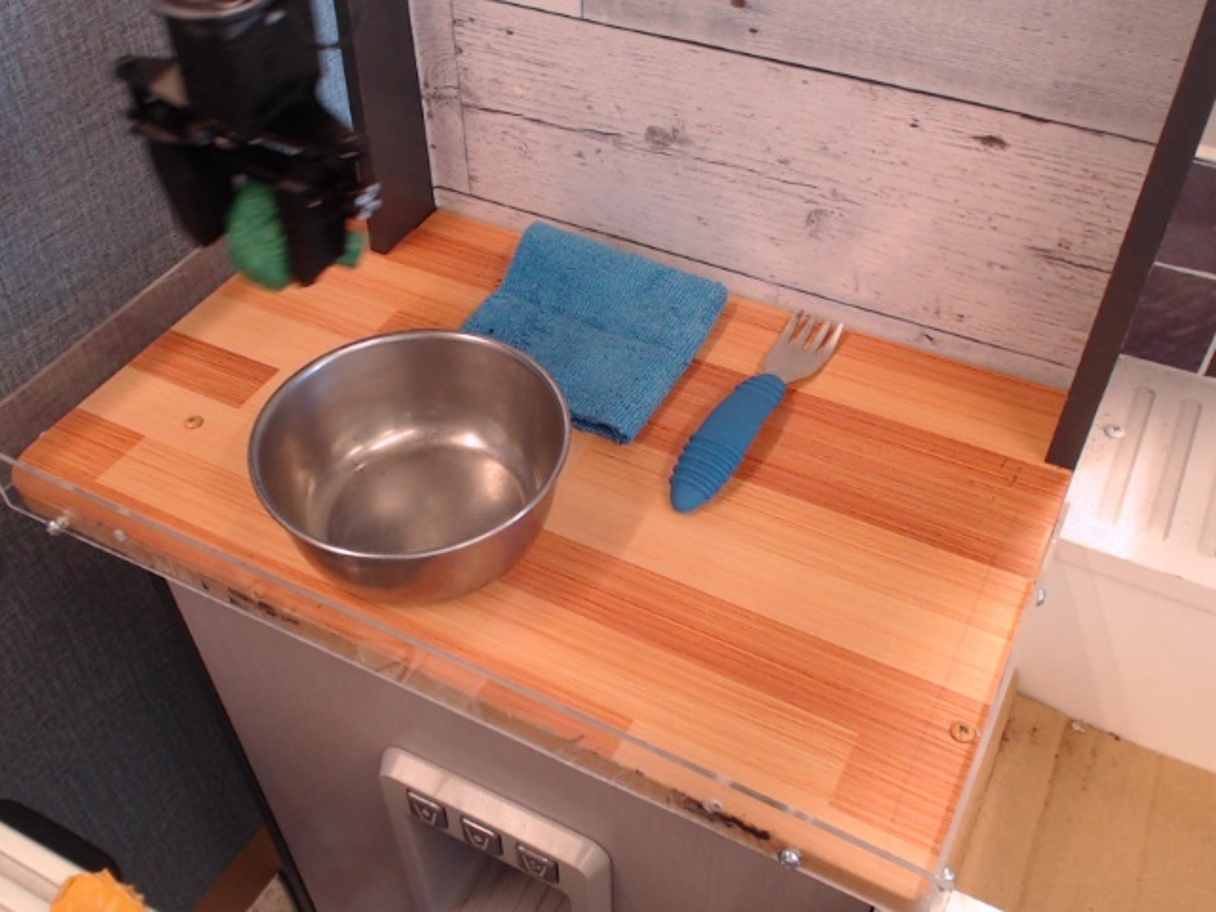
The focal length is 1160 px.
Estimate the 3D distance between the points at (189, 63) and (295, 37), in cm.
3.7
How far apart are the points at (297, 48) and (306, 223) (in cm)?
5.9
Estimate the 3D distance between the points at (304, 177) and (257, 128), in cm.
2.2
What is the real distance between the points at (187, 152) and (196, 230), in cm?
3.4
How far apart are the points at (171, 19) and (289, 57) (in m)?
0.047
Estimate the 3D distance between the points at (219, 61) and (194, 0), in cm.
2.1
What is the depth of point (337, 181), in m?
0.407
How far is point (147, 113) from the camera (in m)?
0.426
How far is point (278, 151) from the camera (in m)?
0.416
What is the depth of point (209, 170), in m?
0.440
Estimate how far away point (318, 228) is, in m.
0.415
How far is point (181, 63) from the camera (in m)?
0.384
